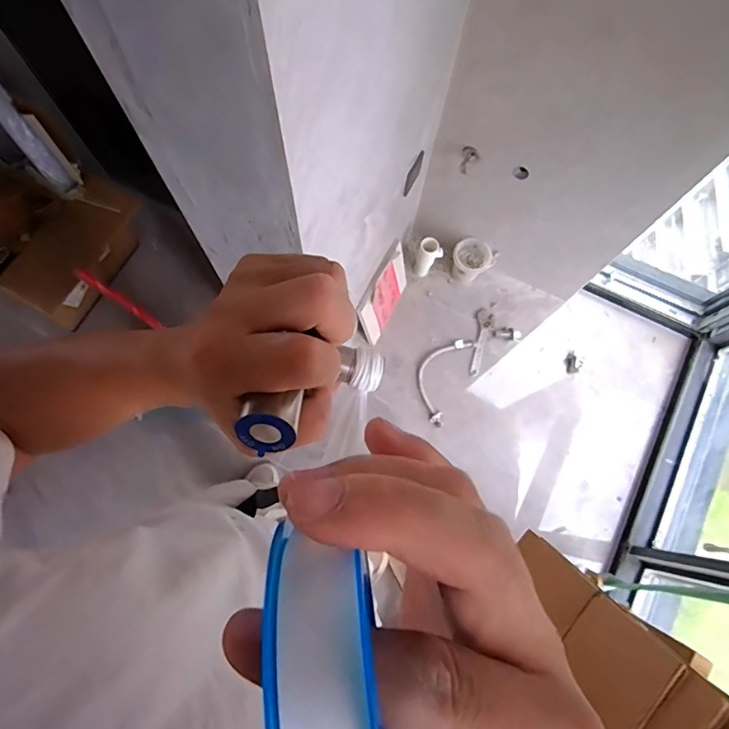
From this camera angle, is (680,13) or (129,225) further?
(129,225)

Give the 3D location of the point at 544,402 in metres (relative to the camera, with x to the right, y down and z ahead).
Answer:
(0.637, 0.131, 1.721)

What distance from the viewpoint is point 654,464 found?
5.030 feet

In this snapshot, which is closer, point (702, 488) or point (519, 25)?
point (519, 25)

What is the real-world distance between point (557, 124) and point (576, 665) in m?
1.19

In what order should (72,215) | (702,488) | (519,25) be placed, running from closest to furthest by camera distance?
(519,25) < (72,215) < (702,488)

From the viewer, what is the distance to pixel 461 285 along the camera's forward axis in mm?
1655

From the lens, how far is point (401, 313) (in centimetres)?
171.0

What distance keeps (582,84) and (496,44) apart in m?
0.21

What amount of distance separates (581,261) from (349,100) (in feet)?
3.59

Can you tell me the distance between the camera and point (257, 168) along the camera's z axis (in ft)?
1.84

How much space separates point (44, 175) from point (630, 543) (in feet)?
6.36

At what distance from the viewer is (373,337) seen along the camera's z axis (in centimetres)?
154.0

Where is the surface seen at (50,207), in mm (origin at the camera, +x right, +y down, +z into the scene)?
(-865, -434, 1267)

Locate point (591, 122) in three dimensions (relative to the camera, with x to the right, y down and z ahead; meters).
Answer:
(0.521, -0.558, 1.120)

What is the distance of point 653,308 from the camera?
5.427ft

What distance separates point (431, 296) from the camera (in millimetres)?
1678

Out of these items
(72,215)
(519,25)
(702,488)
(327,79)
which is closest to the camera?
(327,79)

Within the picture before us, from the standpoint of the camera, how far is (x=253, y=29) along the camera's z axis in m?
0.38

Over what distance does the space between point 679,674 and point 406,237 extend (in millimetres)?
1349

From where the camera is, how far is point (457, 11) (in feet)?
2.95

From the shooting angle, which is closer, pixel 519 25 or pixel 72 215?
pixel 519 25

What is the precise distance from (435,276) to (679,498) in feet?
3.30
